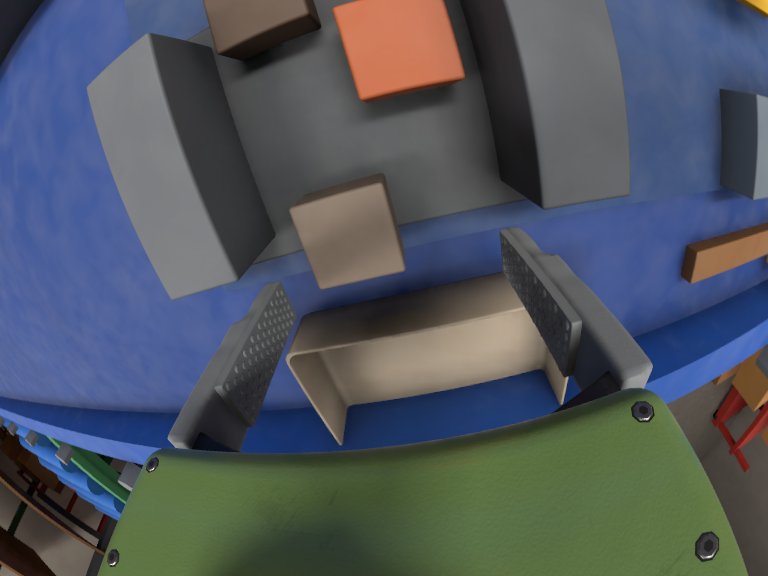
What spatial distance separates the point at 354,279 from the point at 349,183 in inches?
2.07

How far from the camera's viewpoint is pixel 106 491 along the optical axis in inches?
49.63

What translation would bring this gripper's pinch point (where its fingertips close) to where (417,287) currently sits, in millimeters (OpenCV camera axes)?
(21, 5, 85)

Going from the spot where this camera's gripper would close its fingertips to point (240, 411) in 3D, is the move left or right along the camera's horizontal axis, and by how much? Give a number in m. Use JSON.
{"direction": "left", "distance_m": 0.052}

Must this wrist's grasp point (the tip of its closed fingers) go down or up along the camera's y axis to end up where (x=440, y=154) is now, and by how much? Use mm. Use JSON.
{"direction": "up", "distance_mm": 69}

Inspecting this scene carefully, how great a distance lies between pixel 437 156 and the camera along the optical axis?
0.165m

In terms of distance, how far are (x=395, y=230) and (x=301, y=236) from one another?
49 mm

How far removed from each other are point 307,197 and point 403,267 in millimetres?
65

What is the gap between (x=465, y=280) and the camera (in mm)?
221

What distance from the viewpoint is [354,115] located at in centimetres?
15.4

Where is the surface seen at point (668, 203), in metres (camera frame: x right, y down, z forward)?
(0.239, -0.071, 0.184)

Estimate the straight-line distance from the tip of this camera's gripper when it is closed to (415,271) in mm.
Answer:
81

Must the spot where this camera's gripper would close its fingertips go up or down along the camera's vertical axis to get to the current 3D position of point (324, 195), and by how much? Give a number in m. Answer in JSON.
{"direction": "up", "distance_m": 0.041}

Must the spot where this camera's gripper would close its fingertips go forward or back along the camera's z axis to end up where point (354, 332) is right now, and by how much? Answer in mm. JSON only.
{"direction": "forward", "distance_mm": 57}

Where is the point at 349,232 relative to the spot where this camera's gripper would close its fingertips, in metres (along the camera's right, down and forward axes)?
(-0.021, -0.023, 0.012)

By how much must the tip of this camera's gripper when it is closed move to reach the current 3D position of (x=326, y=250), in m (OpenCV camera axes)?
(-0.033, -0.014, 0.017)

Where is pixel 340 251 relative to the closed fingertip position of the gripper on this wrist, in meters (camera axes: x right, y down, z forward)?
(-0.026, -0.014, 0.018)

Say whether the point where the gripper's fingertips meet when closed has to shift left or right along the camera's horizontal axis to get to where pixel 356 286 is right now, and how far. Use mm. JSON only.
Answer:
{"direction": "left", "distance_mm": 23}

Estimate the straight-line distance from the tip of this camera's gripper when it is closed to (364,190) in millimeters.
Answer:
43

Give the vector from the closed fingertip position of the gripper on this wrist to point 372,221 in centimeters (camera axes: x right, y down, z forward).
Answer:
(-0.9, -2.7, 0.9)
